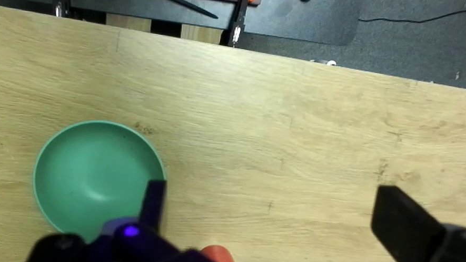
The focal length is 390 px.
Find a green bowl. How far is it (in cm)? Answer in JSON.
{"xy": [99, 162], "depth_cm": 49.5}
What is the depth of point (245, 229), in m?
0.546
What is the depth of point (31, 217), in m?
0.519
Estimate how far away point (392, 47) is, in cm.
129.3
